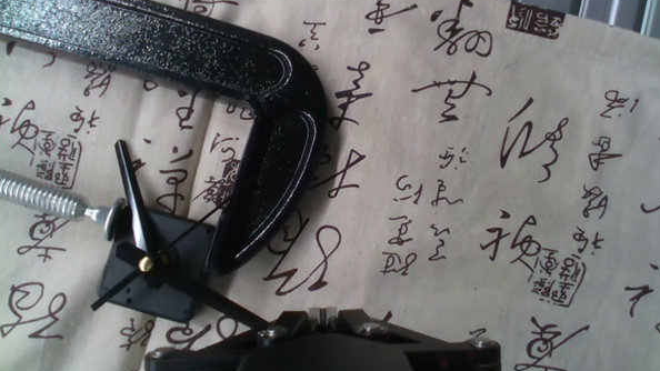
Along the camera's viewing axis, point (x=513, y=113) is 29.6 centimetres out.
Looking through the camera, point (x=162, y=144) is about 29.5 centimetres away.
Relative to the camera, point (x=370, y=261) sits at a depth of 28.9 centimetres.
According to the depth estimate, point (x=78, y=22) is 28.9 centimetres from the camera.
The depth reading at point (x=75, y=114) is 29.6 centimetres.
